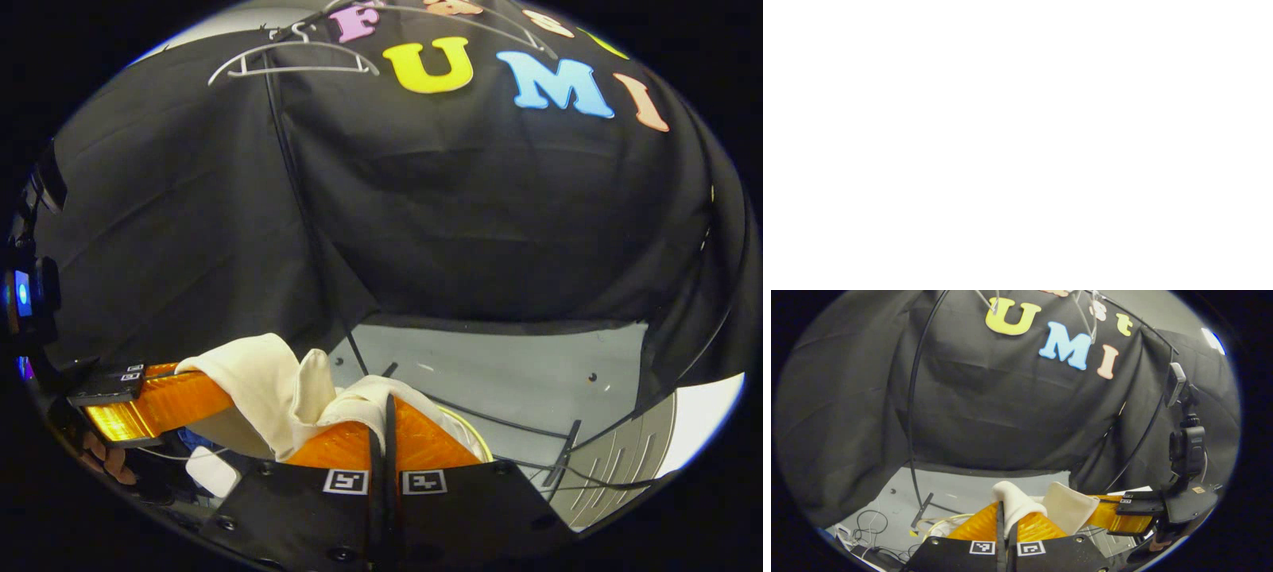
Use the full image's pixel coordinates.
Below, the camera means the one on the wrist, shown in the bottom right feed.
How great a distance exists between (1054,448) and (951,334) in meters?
1.248

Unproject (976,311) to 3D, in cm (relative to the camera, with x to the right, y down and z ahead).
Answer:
(-24.8, -79.8, 63.6)

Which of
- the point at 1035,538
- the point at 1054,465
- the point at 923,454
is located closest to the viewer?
the point at 1035,538

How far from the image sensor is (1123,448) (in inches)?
43.13

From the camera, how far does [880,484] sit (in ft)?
2.364

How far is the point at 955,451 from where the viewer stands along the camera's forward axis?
3.626 ft

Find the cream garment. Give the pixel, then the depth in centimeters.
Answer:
(1016,498), 13.0 centimeters

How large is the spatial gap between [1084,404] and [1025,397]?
1.566 ft

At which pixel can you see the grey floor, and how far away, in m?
(967, 487), 1.129 m

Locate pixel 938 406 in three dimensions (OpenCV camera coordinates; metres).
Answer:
(-0.524, -0.181, 0.884)

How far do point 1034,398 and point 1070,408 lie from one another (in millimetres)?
296

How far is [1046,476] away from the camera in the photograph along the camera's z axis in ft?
5.119

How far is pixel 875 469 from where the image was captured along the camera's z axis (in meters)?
0.689

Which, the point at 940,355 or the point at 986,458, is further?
the point at 986,458

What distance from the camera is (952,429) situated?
99.7 centimetres

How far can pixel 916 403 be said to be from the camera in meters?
0.829

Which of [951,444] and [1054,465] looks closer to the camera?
[951,444]

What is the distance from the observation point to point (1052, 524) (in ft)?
0.313

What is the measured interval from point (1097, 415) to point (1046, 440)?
481 mm
